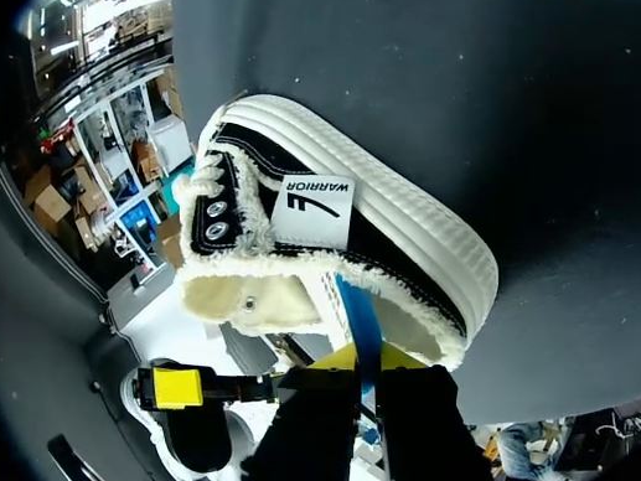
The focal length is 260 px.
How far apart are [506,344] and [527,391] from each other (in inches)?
2.44

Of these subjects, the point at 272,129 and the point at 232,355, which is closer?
the point at 272,129

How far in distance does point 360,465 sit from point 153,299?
319.4 cm

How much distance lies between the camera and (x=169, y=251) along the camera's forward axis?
1.711 meters

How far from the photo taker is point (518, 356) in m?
0.120

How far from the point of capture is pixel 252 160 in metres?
0.140

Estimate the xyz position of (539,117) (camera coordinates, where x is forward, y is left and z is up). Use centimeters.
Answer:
(5.8, -7.3, 4.4)

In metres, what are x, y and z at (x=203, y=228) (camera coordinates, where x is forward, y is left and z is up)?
(0.113, 0.055, 0.005)

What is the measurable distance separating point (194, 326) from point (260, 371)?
1.037 meters

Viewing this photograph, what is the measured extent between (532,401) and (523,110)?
212 millimetres

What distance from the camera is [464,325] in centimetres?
9.3

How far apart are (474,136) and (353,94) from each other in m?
0.066

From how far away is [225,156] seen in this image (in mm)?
155

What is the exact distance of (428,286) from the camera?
0.312 feet

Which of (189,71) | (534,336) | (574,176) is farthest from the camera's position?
(189,71)

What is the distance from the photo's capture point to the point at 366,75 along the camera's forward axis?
106mm

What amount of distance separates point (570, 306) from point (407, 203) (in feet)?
0.324

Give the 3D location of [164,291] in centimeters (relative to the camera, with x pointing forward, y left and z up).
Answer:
(283.2, 200.5, -62.9)

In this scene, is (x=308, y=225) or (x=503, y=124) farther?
(x=308, y=225)

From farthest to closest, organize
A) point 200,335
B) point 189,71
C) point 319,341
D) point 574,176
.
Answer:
point 200,335, point 319,341, point 189,71, point 574,176

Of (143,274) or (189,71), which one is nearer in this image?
(189,71)

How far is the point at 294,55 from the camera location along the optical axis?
132 mm

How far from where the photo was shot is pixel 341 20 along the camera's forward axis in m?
0.094
